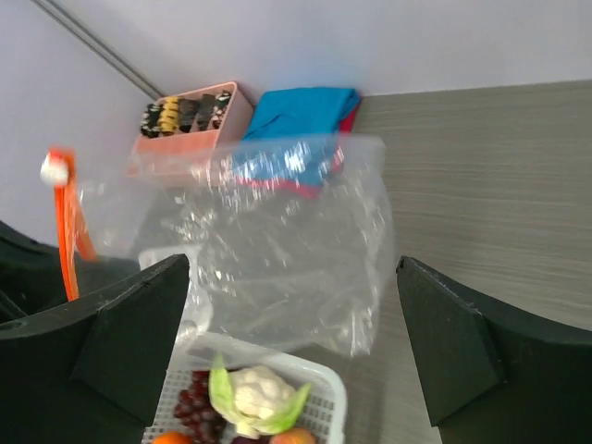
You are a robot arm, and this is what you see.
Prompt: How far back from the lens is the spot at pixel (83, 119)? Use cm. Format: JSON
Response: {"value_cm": 84}

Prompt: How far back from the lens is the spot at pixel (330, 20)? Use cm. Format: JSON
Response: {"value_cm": 57}

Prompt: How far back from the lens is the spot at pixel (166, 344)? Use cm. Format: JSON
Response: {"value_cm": 13}

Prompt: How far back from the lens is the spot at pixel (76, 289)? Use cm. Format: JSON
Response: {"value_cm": 27}

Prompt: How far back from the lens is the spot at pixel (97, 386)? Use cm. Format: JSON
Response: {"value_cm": 8}

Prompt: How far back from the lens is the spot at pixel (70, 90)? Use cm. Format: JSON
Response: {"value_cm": 81}

